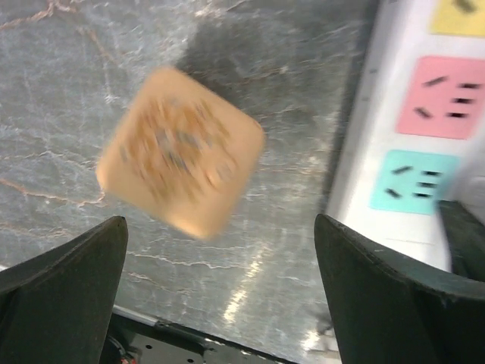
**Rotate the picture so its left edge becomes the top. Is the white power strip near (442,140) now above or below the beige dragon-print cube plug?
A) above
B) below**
B

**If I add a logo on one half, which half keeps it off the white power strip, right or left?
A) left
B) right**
A

